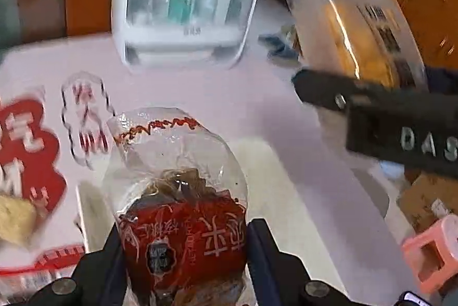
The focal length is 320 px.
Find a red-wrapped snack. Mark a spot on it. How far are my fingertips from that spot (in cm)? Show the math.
Where the fingertips would meet: pixel (185, 229), depth ≈ 13.1 cm
Red-wrapped snack: pixel (175, 184), depth ≈ 10.6 cm
Ahead = object depth − fingertip depth = 10.6 − 13.1 = -2.5 cm
Right of the fingertips ≈ -0.3 cm
Down from the fingertips ≈ -2.2 cm
Straight-line distance = √(ahead² + right² + down²) = √((-2.5)² + (-0.3)² + (-2.2)²) = 3.3 cm
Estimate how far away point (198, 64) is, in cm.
63.0
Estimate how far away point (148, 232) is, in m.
0.098
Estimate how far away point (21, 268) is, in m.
0.331
